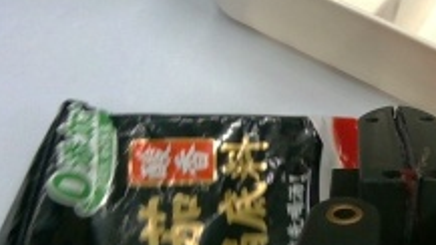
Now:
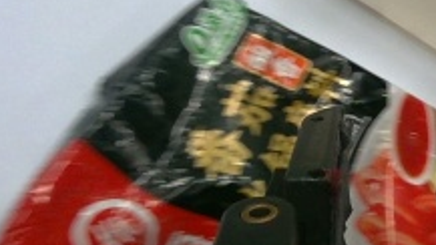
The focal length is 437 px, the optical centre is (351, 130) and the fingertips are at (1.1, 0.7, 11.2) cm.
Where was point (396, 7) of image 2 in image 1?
[393, 79]
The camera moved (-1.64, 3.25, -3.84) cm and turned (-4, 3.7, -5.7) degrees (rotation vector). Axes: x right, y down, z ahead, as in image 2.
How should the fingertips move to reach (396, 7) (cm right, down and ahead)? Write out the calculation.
Same point in image 1: (393, 79)
Lens distortion: small
Corrected for the turn = (393, 79) rotated by (4, -3.7, 5.7) degrees = (371, 51)
Parallax in y = 51 − 7 = 44 px
Pixels from centre = 51 − 130 = -79 px
Depth = (focal length × move down − pixels from centre × move ahead) / parallax = (437 × 3.25 − (-79) × (-3.84)) / 44 = (1420.25 − 303.36) / 44 = 1116.89 / 44 = 25.4 cm
Right of the camera = (x − centre x) × depth / focal length = (396 − 351) × 25.4 / 437 = 2.6 cm
Down from the camera = (y − centre y) × depth / focal length = (7 − 130) × 25.4 / 437 = -7.1 cm
Offset = (right, down, depth) − fingertips = (2.6, -7.1, 25.4) − (1.1, 0.7, 11.2) = (1.5, -7.8, 14.2) cm
If I closed now, would that point be between the fingertips? no
